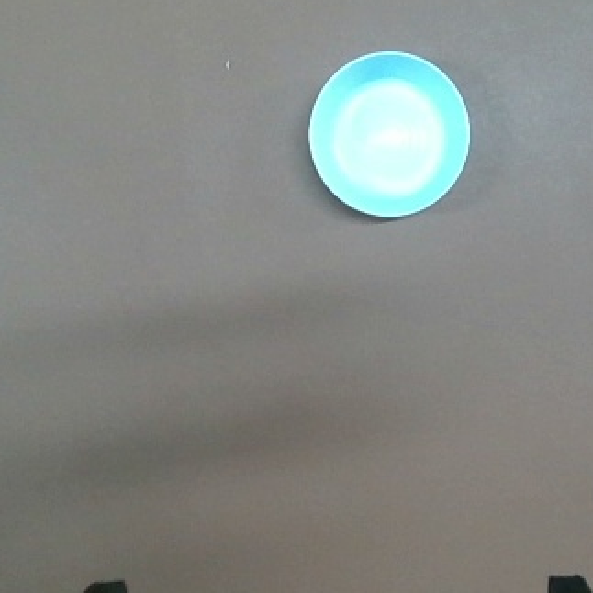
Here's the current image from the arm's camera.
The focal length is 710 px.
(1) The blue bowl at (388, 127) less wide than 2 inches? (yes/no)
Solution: No
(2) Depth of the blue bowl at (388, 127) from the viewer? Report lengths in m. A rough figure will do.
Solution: Roughly 0.56 meters from the viewpoint.
